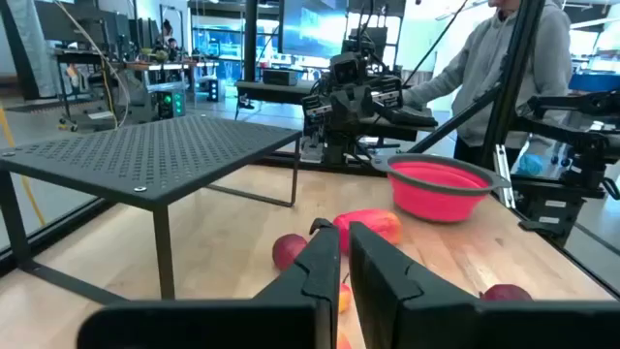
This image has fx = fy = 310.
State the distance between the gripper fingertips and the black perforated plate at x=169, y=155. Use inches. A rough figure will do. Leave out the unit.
12
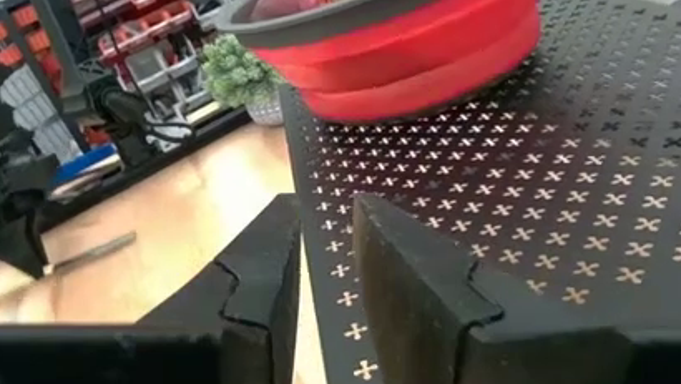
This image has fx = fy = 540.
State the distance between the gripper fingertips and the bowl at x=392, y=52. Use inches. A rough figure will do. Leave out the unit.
6
